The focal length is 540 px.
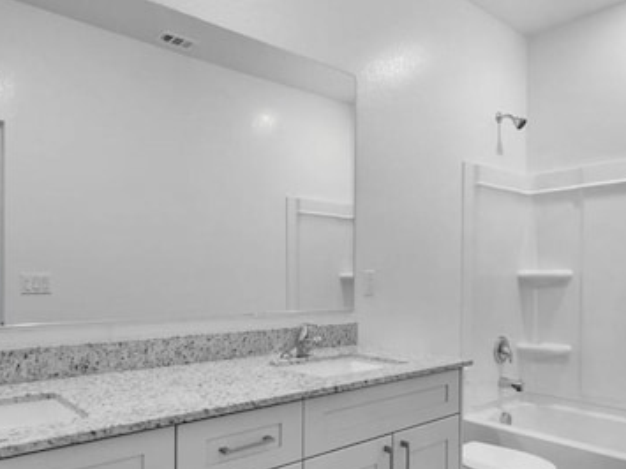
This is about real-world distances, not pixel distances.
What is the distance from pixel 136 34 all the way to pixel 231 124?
444 mm

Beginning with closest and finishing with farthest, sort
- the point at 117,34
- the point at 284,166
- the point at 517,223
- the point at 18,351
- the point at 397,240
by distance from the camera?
the point at 18,351 → the point at 117,34 → the point at 284,166 → the point at 397,240 → the point at 517,223

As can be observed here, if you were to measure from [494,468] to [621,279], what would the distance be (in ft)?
4.74

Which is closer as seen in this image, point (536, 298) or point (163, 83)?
point (163, 83)

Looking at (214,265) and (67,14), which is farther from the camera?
(214,265)

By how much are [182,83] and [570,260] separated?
2505 mm

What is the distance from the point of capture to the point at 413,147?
2.70 m

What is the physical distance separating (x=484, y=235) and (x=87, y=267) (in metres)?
2.23

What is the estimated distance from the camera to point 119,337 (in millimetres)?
1627

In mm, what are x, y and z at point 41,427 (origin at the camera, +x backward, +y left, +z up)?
(-976, 527, -374)

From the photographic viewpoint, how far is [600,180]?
10.5ft

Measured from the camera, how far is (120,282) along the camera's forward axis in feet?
5.39

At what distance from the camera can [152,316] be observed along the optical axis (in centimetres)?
170

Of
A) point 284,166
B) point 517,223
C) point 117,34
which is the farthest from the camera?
point 517,223

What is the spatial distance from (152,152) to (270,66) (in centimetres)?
63

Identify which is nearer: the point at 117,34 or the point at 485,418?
the point at 117,34

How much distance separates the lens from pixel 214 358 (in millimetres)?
1860

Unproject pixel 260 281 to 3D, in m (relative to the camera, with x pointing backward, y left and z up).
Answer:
(-2.05, 0.21, -0.18)

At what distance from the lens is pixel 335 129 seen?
7.67 ft

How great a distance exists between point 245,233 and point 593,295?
2188 mm

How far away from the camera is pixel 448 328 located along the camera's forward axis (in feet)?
9.31

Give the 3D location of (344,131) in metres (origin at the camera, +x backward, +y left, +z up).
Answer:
(-2.37, -0.12, 0.43)

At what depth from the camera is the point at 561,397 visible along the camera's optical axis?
3252 millimetres
